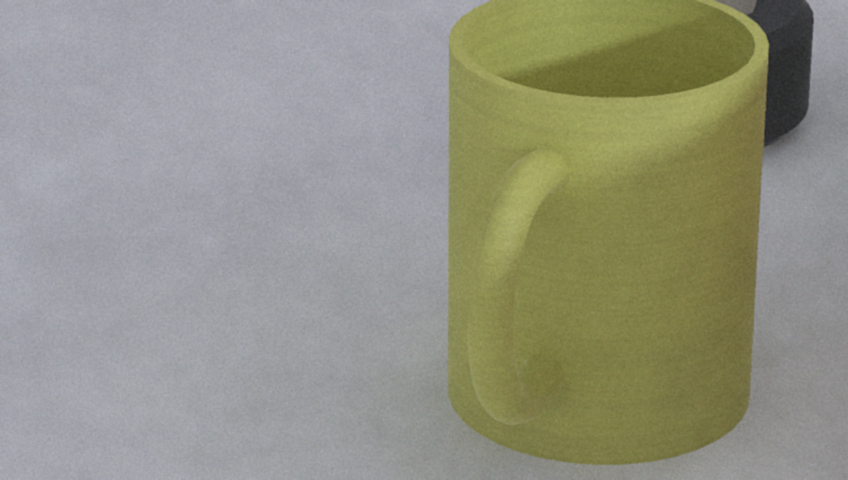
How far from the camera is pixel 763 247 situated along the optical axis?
0.786 m

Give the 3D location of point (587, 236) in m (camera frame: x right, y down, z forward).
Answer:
(0.036, -0.001, 0.659)

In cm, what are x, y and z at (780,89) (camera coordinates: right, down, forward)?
(10.0, -4.2, 83.5)

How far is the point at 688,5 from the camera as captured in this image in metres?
0.701

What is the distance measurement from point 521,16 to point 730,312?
87 millimetres

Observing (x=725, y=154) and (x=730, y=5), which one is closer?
(x=725, y=154)

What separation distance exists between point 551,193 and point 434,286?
0.114 metres

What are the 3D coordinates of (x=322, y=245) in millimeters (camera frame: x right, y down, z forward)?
(-27, 1, 787)

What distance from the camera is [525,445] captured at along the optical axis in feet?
2.254

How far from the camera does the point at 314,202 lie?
2.663 ft

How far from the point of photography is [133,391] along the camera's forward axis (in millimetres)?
715

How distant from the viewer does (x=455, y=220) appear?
0.685 m

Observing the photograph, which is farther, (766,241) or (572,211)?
(766,241)

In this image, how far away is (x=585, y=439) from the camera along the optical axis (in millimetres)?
681

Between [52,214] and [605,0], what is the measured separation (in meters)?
0.180

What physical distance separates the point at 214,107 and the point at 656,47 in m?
0.198

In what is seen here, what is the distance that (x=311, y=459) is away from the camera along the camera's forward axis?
0.686 m

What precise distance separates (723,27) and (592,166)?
64mm

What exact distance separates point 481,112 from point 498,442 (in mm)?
81

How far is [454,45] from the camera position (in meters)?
0.674
